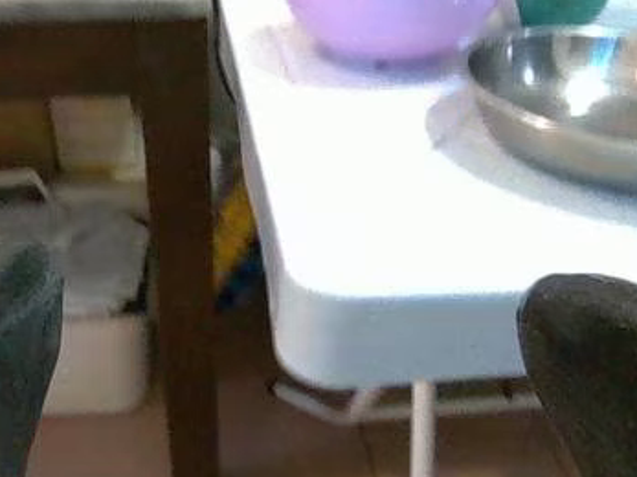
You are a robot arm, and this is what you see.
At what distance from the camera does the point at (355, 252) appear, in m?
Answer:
0.268 meters
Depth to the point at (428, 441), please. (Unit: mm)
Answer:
805 millimeters
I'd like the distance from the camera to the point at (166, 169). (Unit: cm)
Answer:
70.4 centimeters
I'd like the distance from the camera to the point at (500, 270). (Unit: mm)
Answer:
262 millimeters
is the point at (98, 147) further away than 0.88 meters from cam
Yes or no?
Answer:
yes
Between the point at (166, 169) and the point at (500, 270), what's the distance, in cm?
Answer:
49.4 centimeters
